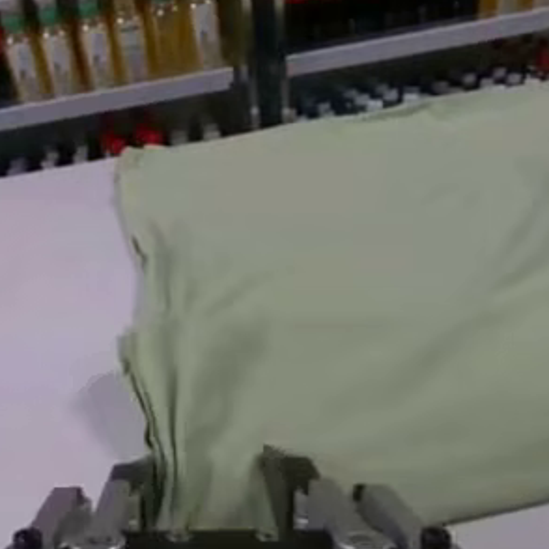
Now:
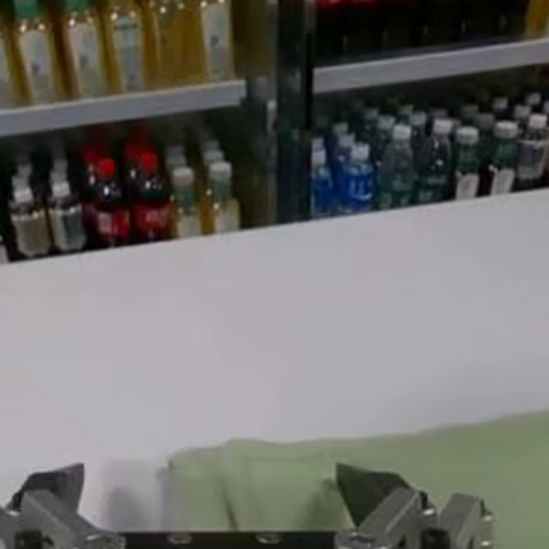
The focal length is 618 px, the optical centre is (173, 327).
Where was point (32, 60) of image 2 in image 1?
[54, 61]
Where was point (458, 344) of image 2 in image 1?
[296, 188]
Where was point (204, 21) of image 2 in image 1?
[194, 20]
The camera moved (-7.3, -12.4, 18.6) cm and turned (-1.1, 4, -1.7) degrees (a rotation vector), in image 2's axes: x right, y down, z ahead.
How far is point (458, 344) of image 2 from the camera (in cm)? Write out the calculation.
Match in image 1: (296, 188)
Lens distortion: small
Corrected for the turn = (296, 188) rotated by (1.1, -4, 1.7) degrees = (256, 180)
Disparity in x = 256 - 458 = -202 px
Pixels from centre = 256 - 173 = 83 px
Depth = (focal length * move right - pixels from centre * move ahead) / disparity = (618 * (-7.3) - 83 * 18.6) / (-202) = (-4511.4 - 1543.8) / (-202) = -6055.2 / (-202) = 30.0 cm
